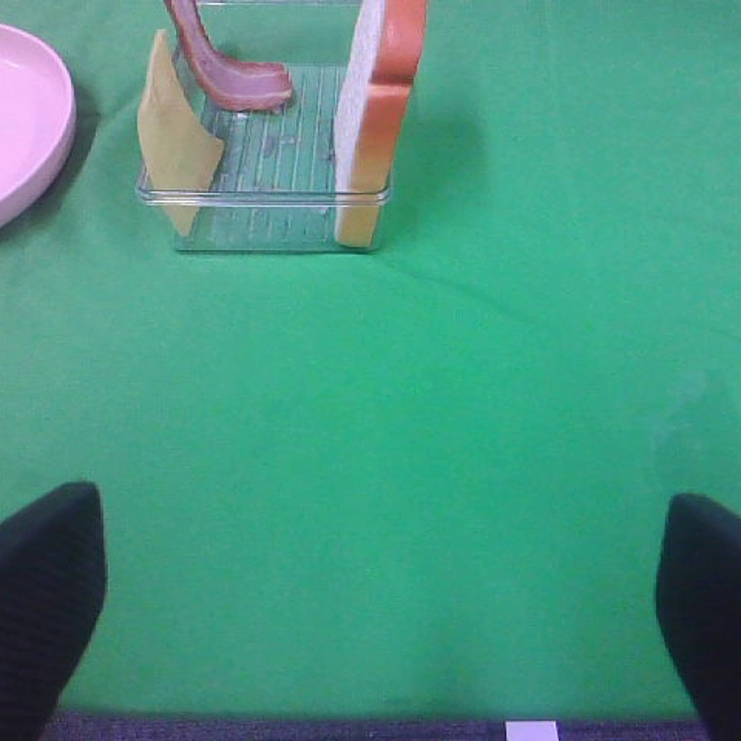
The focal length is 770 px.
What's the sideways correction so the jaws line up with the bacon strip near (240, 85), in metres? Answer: Left: 0.088 metres.
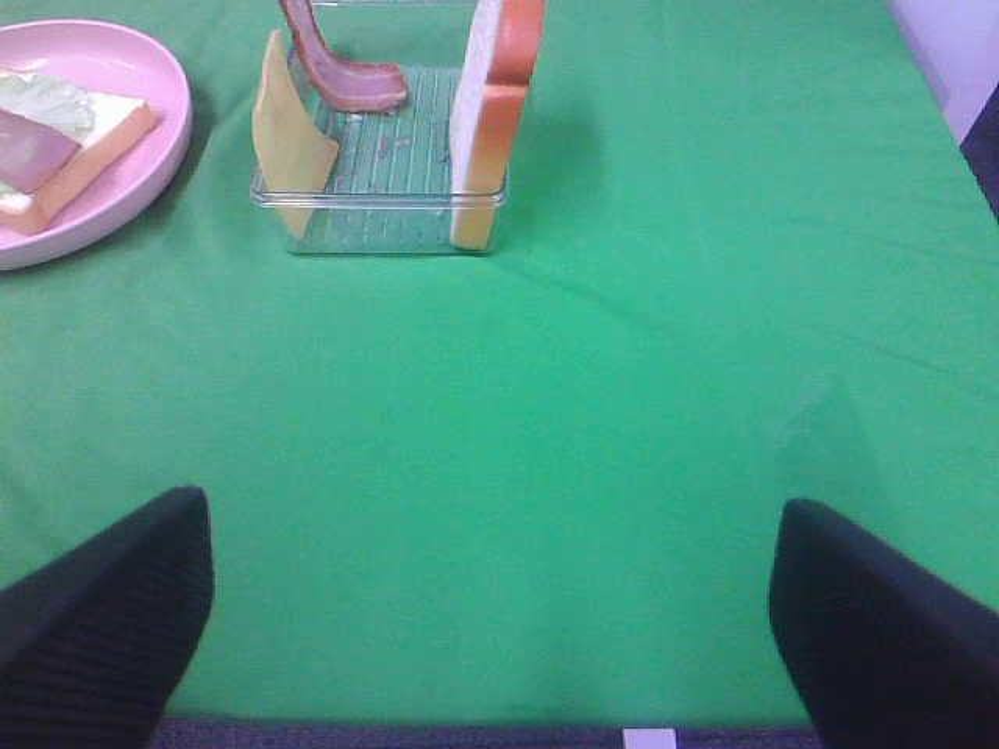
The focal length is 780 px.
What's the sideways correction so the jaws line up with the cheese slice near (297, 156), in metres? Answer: Left: 0.106 metres.
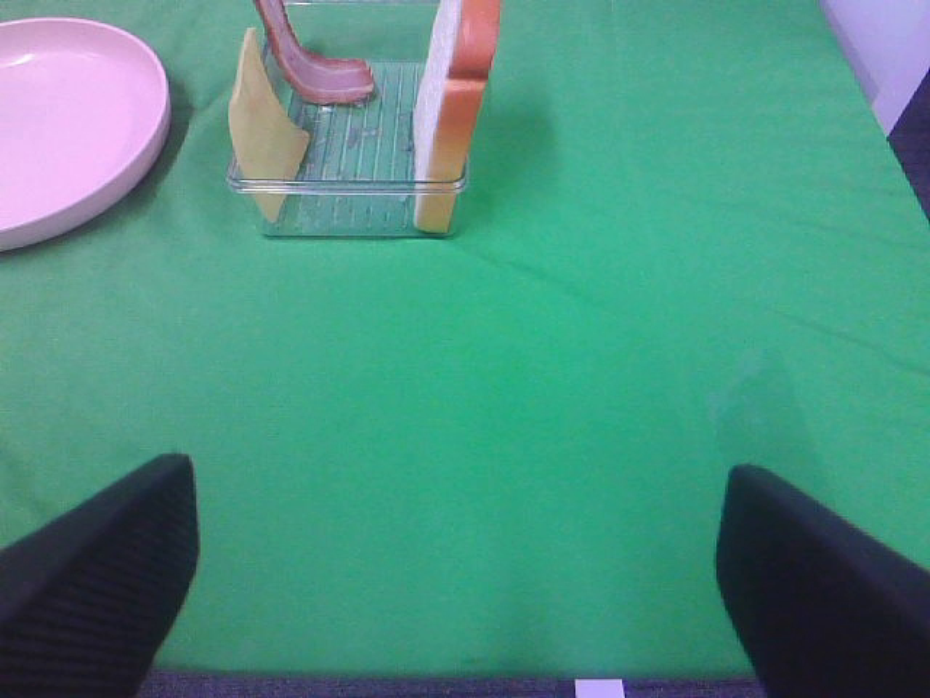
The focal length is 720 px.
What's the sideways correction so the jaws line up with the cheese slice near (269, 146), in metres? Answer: Left: 0.109 metres.
